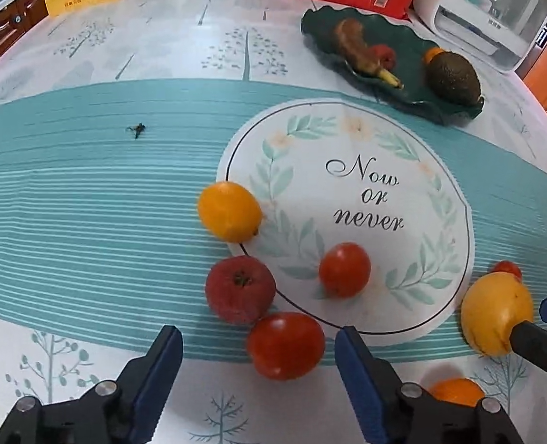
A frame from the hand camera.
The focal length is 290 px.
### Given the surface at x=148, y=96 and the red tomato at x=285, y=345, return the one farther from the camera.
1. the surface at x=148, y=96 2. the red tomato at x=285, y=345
1. the surface at x=148, y=96

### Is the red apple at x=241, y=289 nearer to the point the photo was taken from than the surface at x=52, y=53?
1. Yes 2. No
1. Yes

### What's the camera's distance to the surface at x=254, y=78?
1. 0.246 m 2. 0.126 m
1. 0.246 m

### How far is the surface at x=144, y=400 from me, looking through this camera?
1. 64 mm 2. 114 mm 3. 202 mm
1. 64 mm

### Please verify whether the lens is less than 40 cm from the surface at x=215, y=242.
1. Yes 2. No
1. Yes

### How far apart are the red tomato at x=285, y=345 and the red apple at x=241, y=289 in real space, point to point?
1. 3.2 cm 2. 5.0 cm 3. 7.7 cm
1. 3.2 cm

